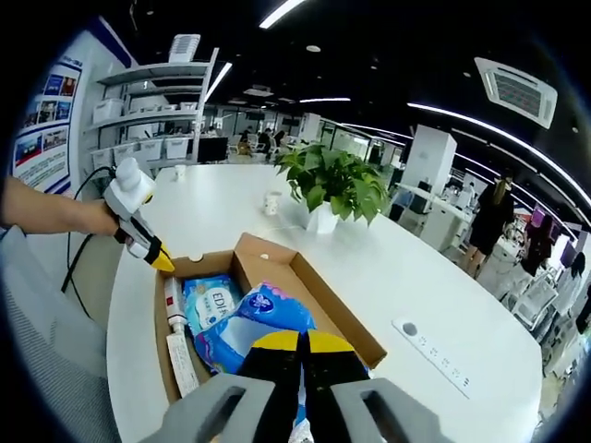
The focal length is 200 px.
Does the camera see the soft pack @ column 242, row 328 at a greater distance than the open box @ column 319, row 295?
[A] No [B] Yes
A
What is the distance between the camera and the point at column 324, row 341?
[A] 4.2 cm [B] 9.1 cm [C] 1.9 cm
B
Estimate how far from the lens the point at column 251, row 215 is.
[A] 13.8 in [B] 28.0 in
B
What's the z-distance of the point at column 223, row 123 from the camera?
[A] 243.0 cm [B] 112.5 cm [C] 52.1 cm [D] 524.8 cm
D
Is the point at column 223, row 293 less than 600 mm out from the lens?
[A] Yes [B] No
A
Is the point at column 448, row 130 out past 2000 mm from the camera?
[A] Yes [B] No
A
